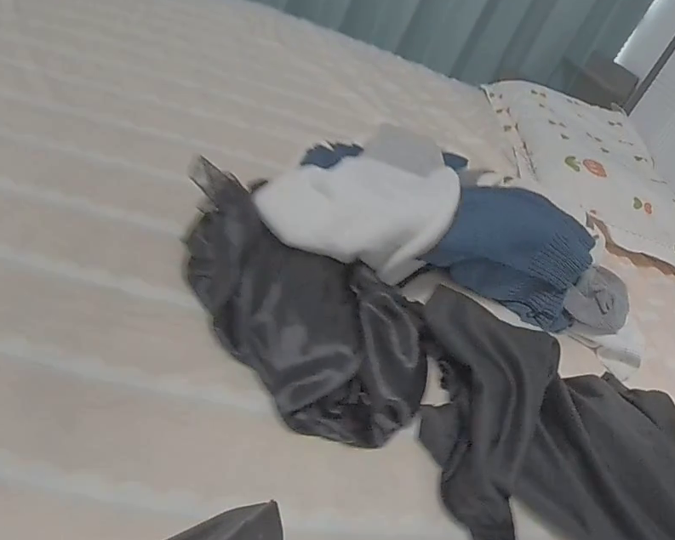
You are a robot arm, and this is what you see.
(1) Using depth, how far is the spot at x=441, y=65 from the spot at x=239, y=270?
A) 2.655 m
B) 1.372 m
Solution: B)
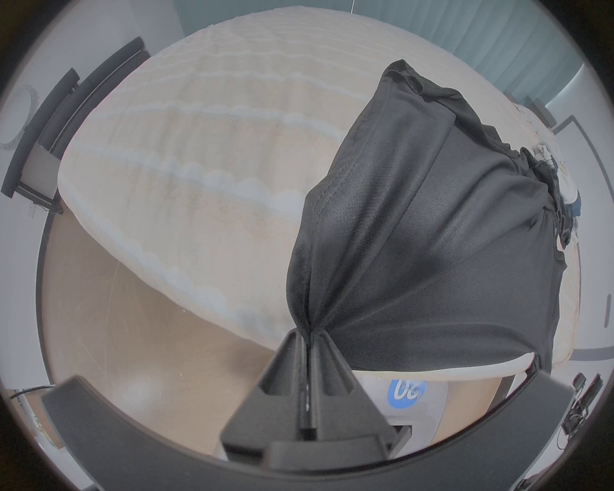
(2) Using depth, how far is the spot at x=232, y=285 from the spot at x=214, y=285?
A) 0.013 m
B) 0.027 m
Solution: A)
